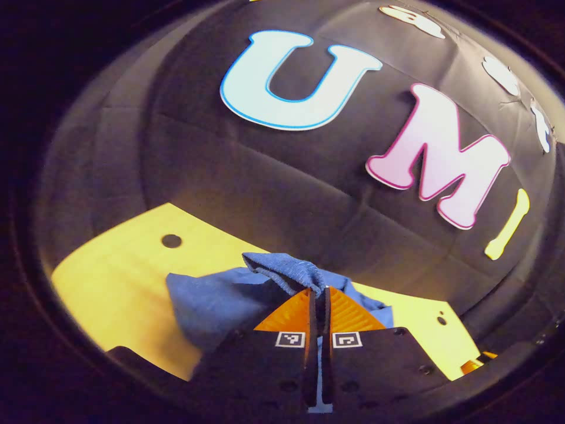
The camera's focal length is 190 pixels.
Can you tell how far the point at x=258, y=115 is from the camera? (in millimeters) about 333 mm
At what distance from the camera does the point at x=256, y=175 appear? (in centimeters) about 39.6 cm
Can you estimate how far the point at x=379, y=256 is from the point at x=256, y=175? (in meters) about 0.375 m
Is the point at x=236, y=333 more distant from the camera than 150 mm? no
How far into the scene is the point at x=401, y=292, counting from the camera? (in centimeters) about 47.5 cm
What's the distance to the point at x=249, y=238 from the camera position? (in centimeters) about 48.0 cm
